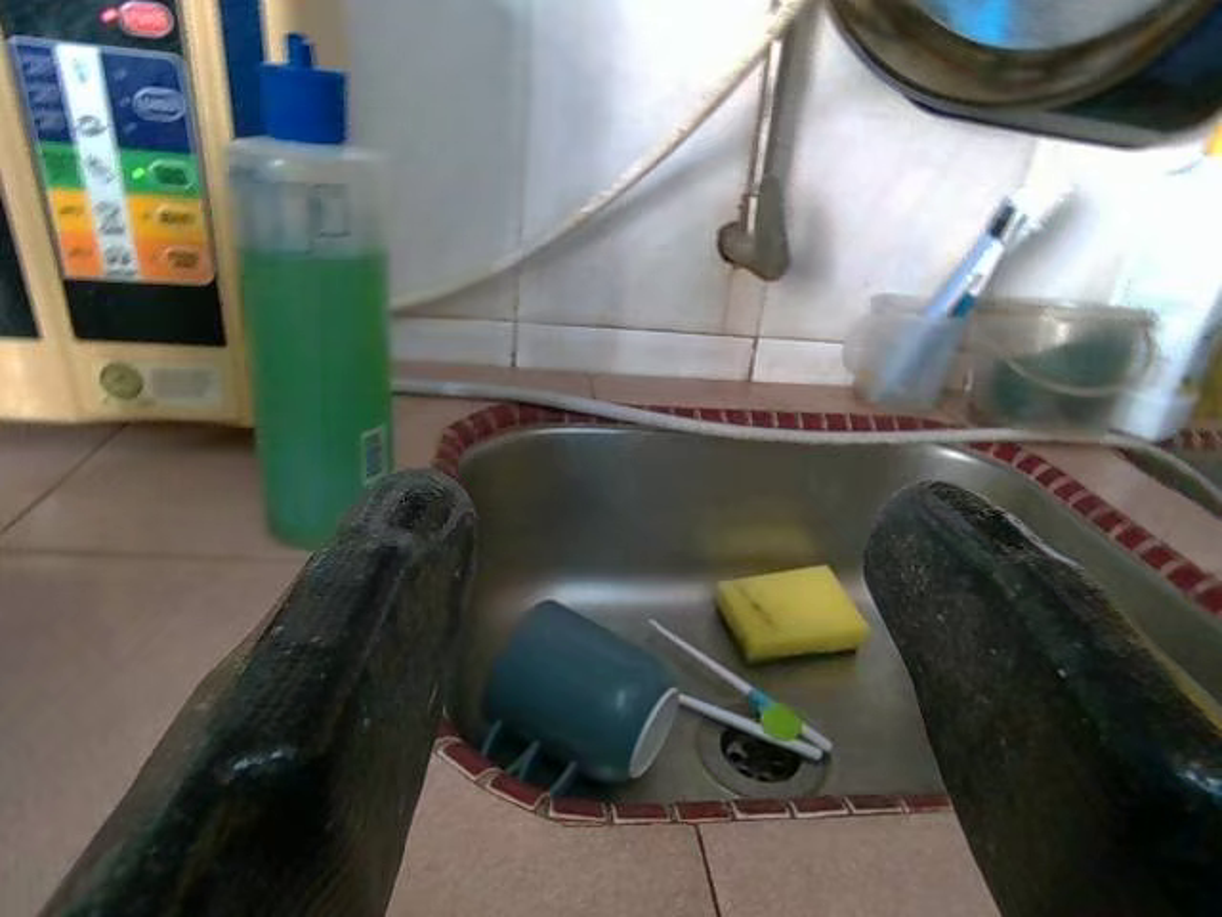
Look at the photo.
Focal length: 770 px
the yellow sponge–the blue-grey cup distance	7.8 inches.
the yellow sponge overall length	3.9 inches.
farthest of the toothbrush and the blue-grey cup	The toothbrush.
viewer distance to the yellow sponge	22.1 inches.
